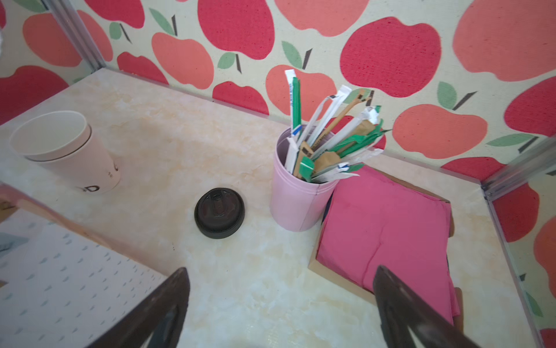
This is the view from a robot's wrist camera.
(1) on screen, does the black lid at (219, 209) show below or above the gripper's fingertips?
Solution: above
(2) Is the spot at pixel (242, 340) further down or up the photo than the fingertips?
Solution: down
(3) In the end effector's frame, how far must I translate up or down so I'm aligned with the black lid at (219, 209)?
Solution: down by 5.2in
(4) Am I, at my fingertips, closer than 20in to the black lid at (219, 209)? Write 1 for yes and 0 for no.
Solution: 1
